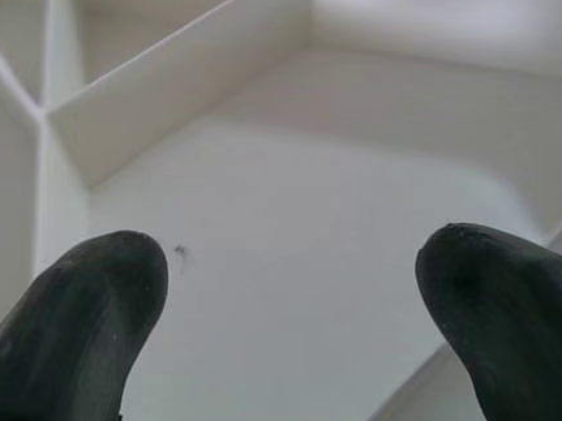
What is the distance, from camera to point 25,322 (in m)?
0.062

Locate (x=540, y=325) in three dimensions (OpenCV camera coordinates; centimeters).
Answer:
(3.3, 1.4, 6.8)

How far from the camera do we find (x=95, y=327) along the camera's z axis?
0.067m

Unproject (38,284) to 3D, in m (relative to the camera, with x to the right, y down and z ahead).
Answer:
(-0.033, 0.010, 0.071)

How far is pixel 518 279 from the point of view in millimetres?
74

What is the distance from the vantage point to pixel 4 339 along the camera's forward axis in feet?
0.196

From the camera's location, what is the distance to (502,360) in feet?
0.253

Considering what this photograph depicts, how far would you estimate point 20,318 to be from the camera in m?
0.063

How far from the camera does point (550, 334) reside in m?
0.066

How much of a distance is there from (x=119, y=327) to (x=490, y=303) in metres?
0.055

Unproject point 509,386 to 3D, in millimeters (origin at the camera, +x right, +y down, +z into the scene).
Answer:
(32, 25, 75)

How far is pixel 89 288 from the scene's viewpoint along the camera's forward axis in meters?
0.070

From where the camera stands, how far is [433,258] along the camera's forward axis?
3.83 inches
